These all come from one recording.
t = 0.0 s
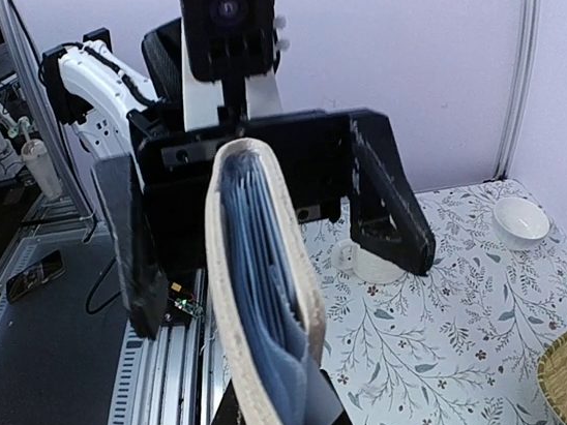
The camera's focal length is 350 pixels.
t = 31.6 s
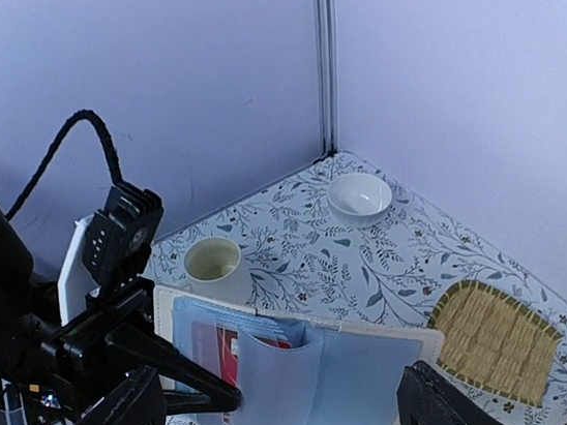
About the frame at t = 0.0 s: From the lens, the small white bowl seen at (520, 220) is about 59 cm away.
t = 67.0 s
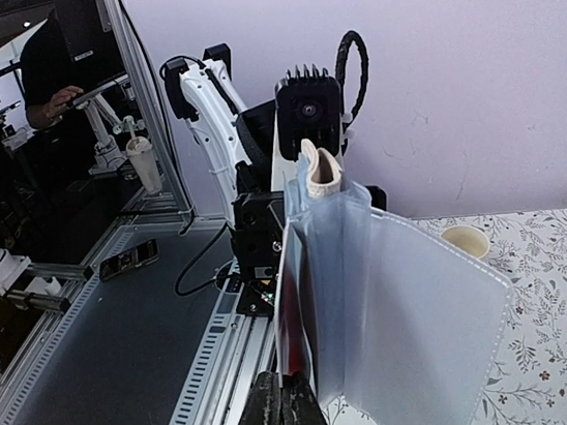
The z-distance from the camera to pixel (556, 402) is 34 cm.
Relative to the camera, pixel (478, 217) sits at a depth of 69 cm.
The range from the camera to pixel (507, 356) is 43 cm.
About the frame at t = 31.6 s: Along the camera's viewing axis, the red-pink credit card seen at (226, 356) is 17 cm out.
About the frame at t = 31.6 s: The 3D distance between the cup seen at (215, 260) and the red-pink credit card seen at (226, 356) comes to 38 cm.
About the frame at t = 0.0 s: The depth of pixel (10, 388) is 44 cm.
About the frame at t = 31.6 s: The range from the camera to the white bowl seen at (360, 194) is 66 cm.
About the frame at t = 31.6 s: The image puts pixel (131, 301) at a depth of 20 cm.
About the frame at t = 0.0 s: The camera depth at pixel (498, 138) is 74 cm.
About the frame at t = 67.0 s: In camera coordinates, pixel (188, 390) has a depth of 50 cm.
